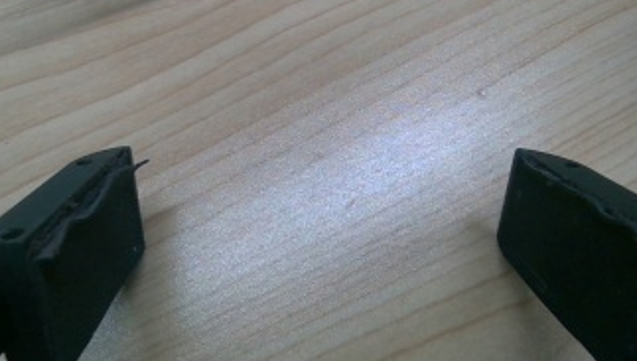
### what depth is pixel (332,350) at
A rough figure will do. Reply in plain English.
From where the picture was taken, pixel (332,350) is about 0.10 m away.

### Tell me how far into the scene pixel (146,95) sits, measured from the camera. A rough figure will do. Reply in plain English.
From the lens, pixel (146,95) is about 0.12 m away.

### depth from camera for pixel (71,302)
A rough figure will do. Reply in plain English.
Pixel (71,302) sits 0.07 m from the camera.

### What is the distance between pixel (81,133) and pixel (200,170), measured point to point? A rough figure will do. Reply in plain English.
The distance separating pixel (81,133) and pixel (200,170) is roughly 0.03 m.

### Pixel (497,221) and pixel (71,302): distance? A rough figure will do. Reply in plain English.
Between pixel (497,221) and pixel (71,302), the distance is 0.10 m.

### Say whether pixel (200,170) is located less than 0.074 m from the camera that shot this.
No.

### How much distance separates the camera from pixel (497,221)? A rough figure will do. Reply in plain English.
The depth of pixel (497,221) is 0.11 m.

